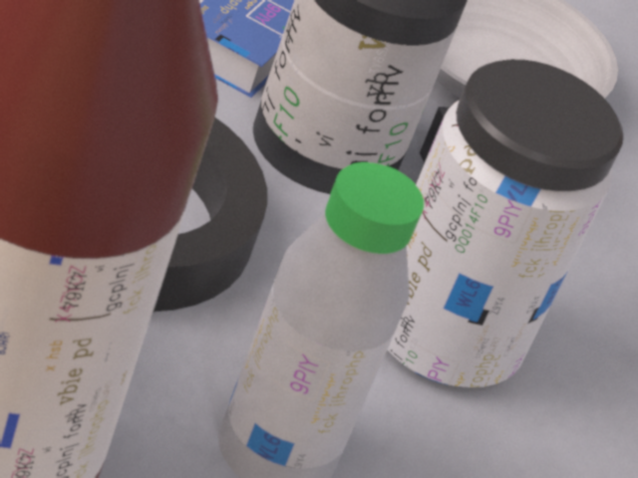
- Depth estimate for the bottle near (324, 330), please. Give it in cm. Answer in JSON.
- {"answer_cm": 66}
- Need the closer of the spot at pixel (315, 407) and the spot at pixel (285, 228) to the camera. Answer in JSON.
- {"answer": "spot at pixel (315, 407)"}
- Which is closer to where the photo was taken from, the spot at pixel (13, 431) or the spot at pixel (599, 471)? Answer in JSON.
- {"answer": "spot at pixel (13, 431)"}
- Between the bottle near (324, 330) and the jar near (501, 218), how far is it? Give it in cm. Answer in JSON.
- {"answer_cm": 9}
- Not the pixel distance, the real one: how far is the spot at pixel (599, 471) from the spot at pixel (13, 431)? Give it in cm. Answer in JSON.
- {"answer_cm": 27}
